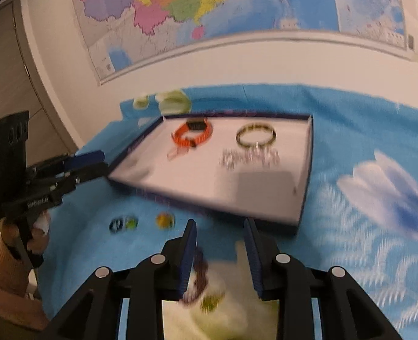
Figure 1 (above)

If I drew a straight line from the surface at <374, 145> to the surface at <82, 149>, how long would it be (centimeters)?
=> ~71.0 centimetres
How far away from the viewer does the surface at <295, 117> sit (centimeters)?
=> ~25.8 centimetres
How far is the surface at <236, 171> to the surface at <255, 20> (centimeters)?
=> ~28.1 centimetres
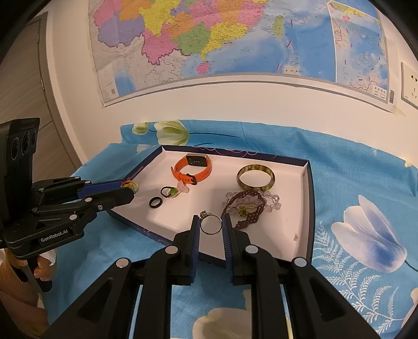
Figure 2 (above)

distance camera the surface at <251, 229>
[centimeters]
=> ~18.7 centimetres
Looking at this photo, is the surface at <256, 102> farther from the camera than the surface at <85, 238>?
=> yes
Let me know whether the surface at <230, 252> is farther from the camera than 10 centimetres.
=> no
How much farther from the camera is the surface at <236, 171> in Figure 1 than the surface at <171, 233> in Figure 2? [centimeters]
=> 4.3 centimetres
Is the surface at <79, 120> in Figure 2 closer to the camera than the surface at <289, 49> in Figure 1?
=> no
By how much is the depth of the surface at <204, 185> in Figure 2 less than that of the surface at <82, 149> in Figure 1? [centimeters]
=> 23.1 centimetres
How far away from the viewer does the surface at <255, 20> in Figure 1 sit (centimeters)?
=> ~25.4 centimetres
